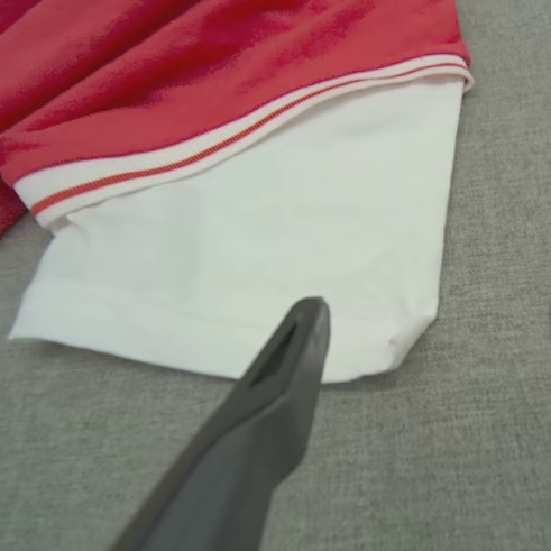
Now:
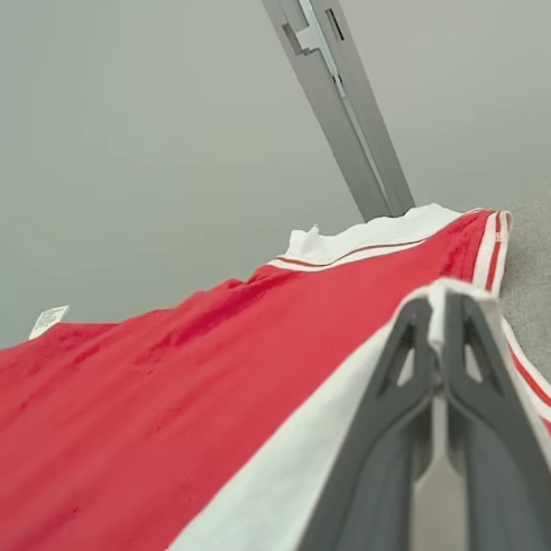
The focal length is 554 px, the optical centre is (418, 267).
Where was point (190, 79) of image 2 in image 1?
out of view
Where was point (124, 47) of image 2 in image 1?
out of view
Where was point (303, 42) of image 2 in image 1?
out of view
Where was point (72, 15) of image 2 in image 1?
out of view
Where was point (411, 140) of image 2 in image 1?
out of view
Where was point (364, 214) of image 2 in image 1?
out of view
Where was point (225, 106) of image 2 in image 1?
out of view
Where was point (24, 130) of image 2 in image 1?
out of view
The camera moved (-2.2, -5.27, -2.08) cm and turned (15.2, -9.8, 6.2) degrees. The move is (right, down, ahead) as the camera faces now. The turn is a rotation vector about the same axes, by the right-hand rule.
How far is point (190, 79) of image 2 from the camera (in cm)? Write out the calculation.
In image 1: out of view, so can't triangulate
Depth ≈ 66.2 cm
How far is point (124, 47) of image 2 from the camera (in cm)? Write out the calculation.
In image 1: out of view, so can't triangulate
Depth ≈ 64.4 cm
